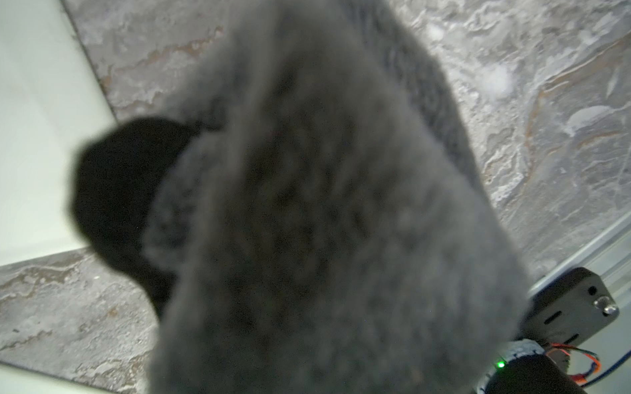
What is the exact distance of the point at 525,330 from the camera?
20.8 centimetres

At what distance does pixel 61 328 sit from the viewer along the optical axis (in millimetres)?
146

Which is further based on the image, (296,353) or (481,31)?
(481,31)

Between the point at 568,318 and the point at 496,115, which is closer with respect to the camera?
the point at 496,115

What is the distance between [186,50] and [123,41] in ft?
0.09

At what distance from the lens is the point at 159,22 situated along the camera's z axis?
10.2 centimetres

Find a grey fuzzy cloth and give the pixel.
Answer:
(324,222)

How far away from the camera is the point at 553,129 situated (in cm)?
14.9

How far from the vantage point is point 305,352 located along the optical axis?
3.10 inches

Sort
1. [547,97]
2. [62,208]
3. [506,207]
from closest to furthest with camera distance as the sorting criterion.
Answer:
1. [62,208]
2. [547,97]
3. [506,207]

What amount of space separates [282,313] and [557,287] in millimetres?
249

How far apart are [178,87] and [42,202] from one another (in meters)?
0.10

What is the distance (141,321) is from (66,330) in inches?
1.92

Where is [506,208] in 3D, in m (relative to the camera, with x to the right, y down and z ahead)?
(0.136, 0.008, 0.165)

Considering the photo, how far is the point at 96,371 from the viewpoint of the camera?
161 millimetres

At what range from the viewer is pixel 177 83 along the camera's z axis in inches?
4.32

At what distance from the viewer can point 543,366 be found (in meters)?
0.21

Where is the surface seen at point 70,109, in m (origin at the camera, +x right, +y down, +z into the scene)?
(-0.124, -0.041, 0.107)
